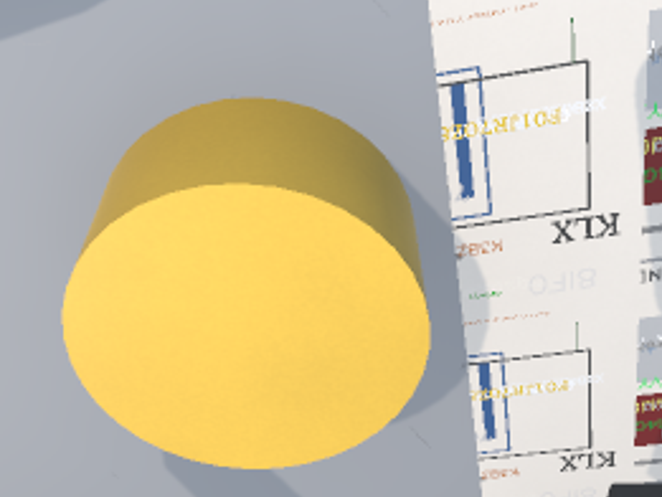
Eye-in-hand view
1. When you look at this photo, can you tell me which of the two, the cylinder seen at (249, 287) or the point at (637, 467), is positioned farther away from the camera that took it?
The point at (637, 467).
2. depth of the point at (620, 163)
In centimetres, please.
~13.8 centimetres.
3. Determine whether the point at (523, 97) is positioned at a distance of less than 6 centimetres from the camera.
No.
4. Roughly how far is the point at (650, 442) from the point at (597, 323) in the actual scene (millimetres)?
~32 millimetres.
